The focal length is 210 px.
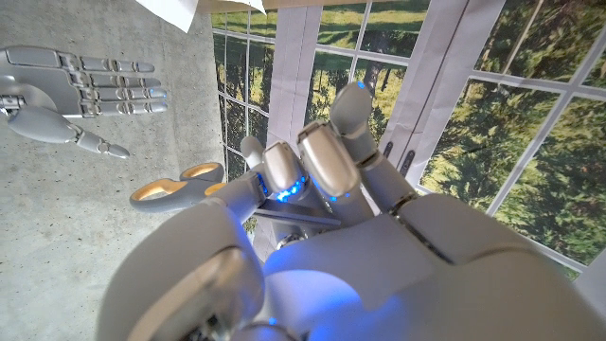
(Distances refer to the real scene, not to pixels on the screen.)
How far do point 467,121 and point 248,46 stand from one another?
0.64 metres

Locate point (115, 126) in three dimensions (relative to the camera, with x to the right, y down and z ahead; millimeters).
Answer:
(-617, -151, 709)

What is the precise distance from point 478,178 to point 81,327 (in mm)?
1380

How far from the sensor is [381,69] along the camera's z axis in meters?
0.44

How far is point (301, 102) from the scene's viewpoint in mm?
599

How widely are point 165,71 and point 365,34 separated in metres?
0.70

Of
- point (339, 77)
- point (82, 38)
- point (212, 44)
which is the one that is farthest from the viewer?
point (212, 44)

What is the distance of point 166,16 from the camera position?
0.883 ft

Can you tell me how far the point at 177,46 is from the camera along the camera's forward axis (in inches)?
30.15

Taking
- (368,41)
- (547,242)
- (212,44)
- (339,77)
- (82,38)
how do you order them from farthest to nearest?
(212,44) > (82,38) > (339,77) > (368,41) > (547,242)

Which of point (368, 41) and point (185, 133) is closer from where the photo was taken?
point (368, 41)

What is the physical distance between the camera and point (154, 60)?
28.67 inches

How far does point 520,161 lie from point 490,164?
0.03 m

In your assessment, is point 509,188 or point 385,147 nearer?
point 509,188

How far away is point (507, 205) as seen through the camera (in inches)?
13.29

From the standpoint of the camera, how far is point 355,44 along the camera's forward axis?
464 mm

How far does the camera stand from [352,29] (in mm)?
461

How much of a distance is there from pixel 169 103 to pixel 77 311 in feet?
2.67

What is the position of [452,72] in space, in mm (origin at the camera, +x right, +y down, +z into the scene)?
(263, -162, 360)

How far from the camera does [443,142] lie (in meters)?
0.38

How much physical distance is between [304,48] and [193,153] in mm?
664

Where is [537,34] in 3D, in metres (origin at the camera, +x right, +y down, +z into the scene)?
(0.333, -0.180, 0.293)

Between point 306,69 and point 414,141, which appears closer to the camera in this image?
point 414,141
